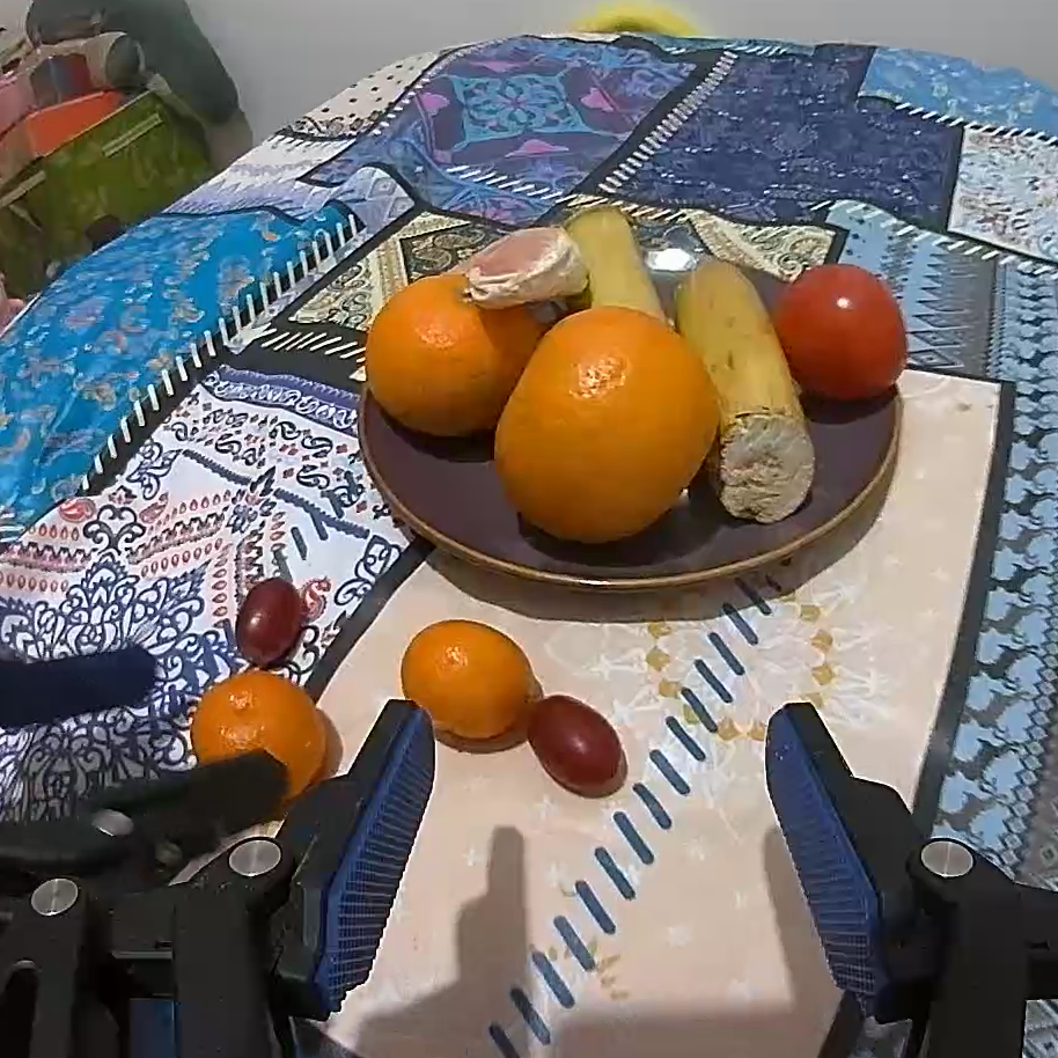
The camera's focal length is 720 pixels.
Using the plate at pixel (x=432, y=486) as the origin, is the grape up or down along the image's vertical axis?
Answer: down
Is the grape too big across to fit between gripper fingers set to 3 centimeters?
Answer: no
